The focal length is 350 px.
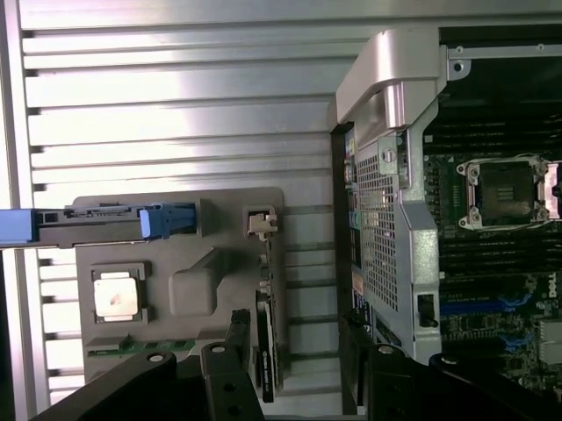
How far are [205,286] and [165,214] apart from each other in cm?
5.6

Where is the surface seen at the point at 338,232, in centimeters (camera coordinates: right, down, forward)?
(6.0, 1.9, 35.4)

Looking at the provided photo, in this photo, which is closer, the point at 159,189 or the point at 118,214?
the point at 118,214

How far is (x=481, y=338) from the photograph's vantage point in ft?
1.183

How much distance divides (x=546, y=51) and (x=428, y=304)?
0.548 feet

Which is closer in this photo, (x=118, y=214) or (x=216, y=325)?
(x=118, y=214)

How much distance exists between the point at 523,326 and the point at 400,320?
0.230 m

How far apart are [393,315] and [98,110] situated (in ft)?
1.145

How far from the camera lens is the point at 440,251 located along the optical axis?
0.360m

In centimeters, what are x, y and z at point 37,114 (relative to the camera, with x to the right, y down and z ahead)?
(-25.9, -10.7, 36.4)

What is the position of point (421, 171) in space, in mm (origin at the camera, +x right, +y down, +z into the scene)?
(90, -27, 218)

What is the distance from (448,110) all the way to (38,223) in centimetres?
36.6

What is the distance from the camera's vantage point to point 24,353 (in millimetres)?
367

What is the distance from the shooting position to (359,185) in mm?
312

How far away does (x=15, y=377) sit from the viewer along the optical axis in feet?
1.207

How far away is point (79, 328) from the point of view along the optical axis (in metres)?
0.368

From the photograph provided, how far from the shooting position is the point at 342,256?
0.355m

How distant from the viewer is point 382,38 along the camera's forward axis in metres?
0.202

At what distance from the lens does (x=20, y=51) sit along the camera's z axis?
36.1cm

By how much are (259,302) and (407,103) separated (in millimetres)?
192
